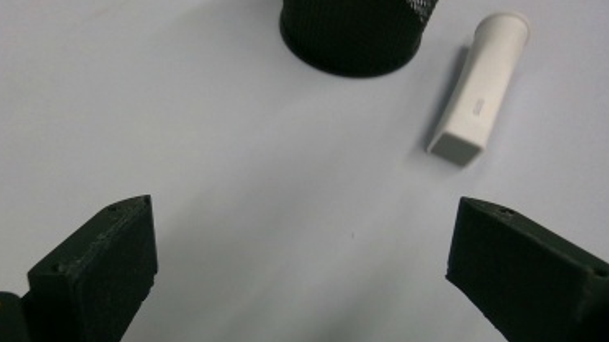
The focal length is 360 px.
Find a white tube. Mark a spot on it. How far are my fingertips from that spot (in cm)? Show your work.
Where the fingertips would meet: at (302, 213), depth ≈ 11.4 cm
White tube: at (501, 35), depth ≈ 18.0 cm
Forward = object depth - fingertip depth = 18.0 - 11.4 = 6.6 cm
Right of the fingertips ≈ 10.8 cm
Down from the fingertips ≈ -8.7 cm
Straight-line distance = √(forward² + right² + down²) = √(6.6² + 10.8² + (-8.7)²) = 15.4 cm
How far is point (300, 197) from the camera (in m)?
0.16
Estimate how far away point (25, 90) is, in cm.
18.9
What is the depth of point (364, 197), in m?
0.16
